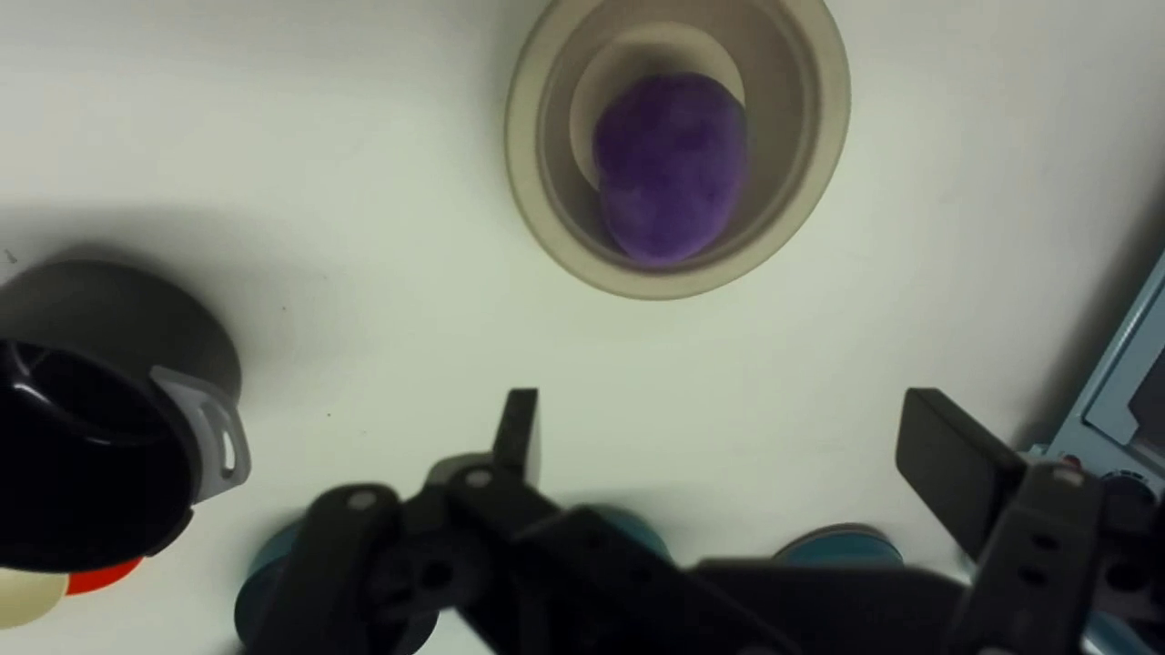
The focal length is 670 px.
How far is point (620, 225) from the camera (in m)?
0.296
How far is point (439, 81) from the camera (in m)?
0.294
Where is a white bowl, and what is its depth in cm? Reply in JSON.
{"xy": [523, 154], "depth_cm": 28.2}
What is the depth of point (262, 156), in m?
0.294
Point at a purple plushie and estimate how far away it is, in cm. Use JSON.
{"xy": [673, 169], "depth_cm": 26.9}
